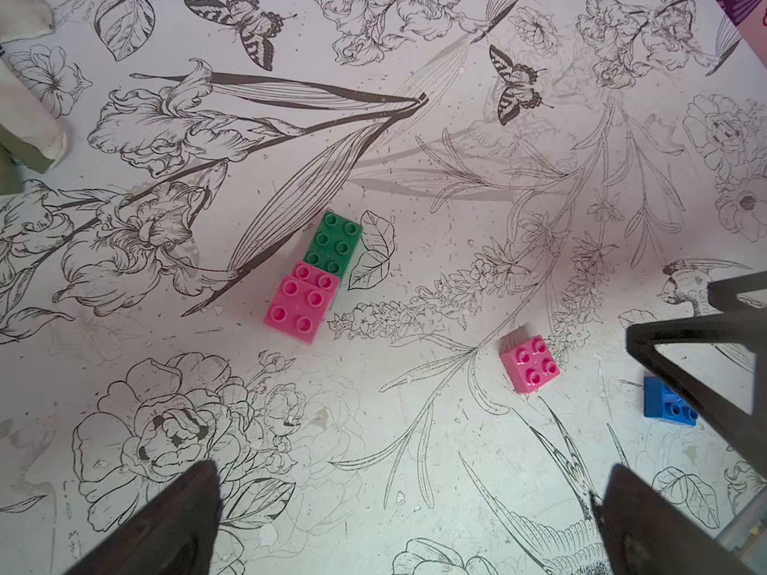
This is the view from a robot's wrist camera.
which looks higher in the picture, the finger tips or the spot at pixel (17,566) the finger tips
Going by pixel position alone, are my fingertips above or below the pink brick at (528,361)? below
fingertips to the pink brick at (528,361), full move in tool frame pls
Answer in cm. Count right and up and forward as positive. (8.7, -10.3, 16.8)
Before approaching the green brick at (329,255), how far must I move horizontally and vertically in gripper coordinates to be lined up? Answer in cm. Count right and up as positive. (-6.2, -3.5)
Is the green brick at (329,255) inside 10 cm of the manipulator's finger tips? no
